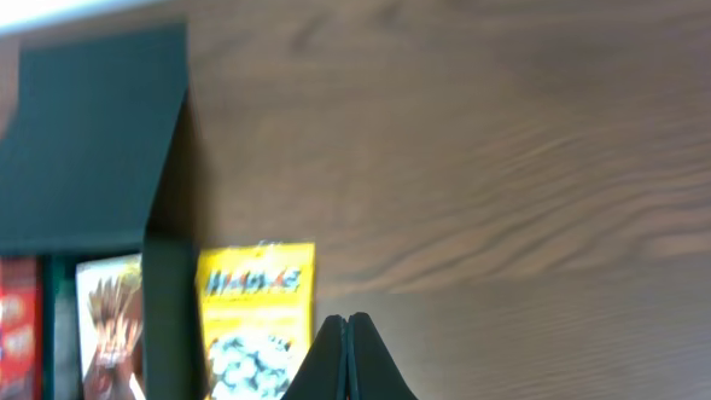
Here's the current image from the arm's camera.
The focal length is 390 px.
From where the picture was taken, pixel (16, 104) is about 424 mm away.
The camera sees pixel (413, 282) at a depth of 364 mm.
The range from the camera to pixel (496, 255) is 361 mm.
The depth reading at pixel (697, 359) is 338 mm.
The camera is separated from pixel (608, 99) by 370 mm.
